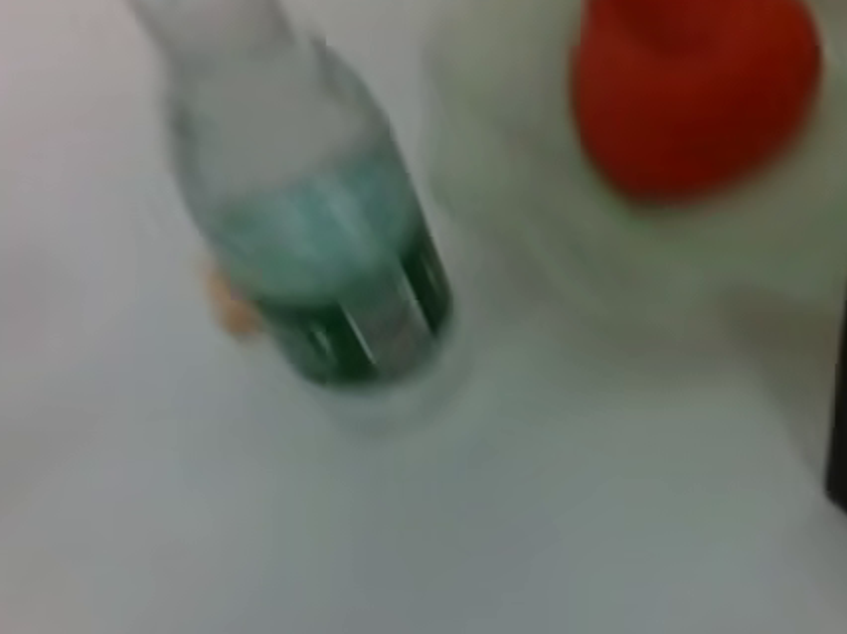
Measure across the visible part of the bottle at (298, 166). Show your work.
Actual span ≈ 5.7 cm
Opposite edges: (188, 210), (390, 131)
Span in the image = √((390 - 188)² + (210 - 131)²) = 217 px
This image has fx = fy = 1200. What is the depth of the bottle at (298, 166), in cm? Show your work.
Distance = focal length · actual span / span in the image = 1200 · 5.7 / 217 = 31.5 cm
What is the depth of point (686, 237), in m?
0.406
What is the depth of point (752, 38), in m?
0.377
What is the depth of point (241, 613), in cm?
36.8
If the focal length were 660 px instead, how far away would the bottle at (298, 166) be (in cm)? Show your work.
Distance = focal length · actual span / span in the image = 660 · 5.7 / 217 = 17.3 cm
